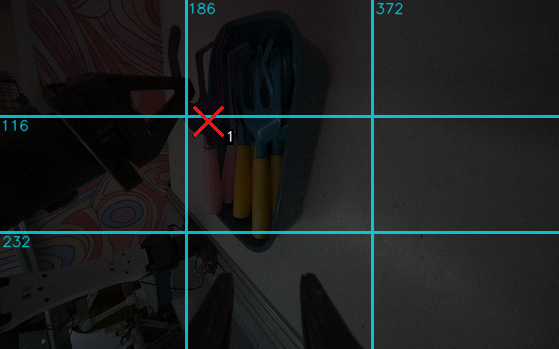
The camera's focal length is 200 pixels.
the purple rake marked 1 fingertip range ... 19.9 cm
